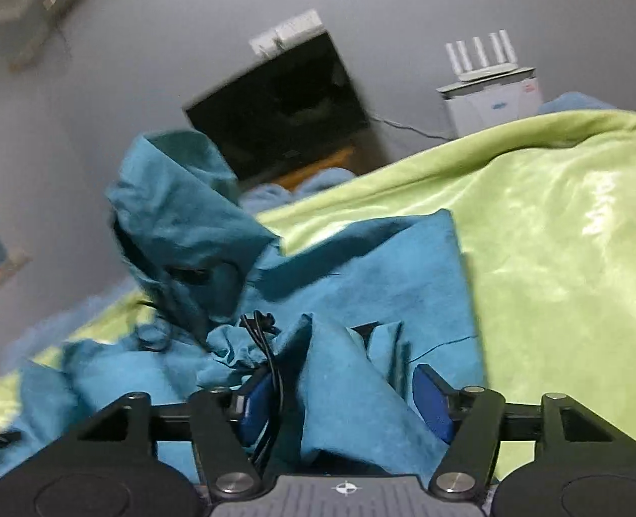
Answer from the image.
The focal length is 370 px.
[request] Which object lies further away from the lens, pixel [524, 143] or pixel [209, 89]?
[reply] Pixel [209, 89] is the farther one.
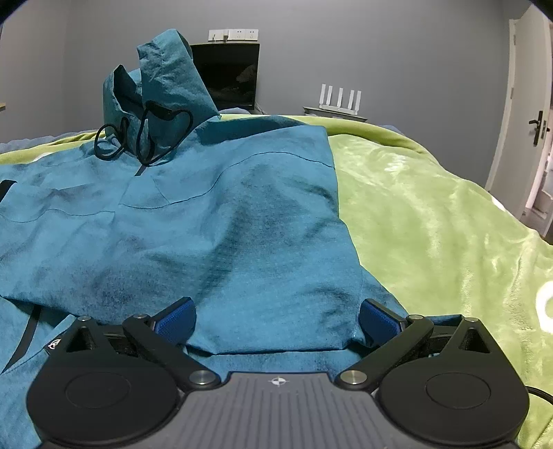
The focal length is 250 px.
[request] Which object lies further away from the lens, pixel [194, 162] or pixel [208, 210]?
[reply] Pixel [194, 162] is the farther one.
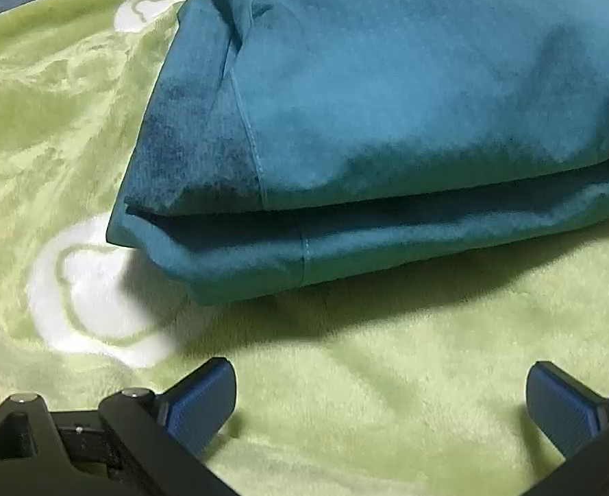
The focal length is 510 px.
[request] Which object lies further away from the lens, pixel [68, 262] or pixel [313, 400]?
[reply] Pixel [68, 262] is the farther one.
